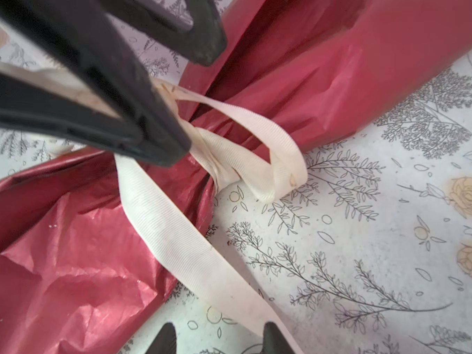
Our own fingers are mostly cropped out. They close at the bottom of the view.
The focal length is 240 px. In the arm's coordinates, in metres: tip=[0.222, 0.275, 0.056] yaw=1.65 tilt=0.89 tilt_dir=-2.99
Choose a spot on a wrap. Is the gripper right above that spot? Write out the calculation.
Wrap: pixel (28, 279)
Spot straight below the gripper: (223, 330)
Error right in the image ≈ -0.101 m
Error up in the image ≈ 0.025 m
Image right, in the arm's axes = (cos(yaw), sin(yaw)) = (cos(1.65), sin(1.65)) = (-0.079, 0.997)
Image up, in the arm's axes = (-sin(yaw), cos(yaw)) = (-0.997, -0.079)
Move = error right * image right + error up * image up = -0.101 * (-0.079, 0.997) + 0.025 * (-0.997, -0.079) = (-0.017, -0.103) m
Goal = tip + move = (0.222, 0.275) + (-0.017, -0.103) = (0.205, 0.172) m
Length of the move = sqrt((-0.017)^2 + (-0.103)^2) = 0.104 m
Lined up (within 0.02 m)? 0.104 >= 0.02, so no
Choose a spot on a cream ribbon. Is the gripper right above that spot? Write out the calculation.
Cream ribbon: pixel (175, 241)
Spot straight below the gripper: (223, 330)
Error right in the image ≈ -0.021 m
Error up in the image ≈ 0.039 m
Image right, in the arm's axes = (cos(yaw), sin(yaw)) = (cos(1.65), sin(1.65)) = (-0.079, 0.997)
Image up, in the arm's axes = (-sin(yaw), cos(yaw)) = (-0.997, -0.079)
Move = error right * image right + error up * image up = -0.021 * (-0.079, 0.997) + 0.039 * (-0.997, -0.079) = (-0.037, -0.024) m
Goal = tip + move = (0.222, 0.275) + (-0.037, -0.024) = (0.185, 0.251) m
Length of the move = sqrt((-0.037)^2 + (-0.024)^2) = 0.044 m
Lined up (within 0.02 m)? 0.044 >= 0.02, so no
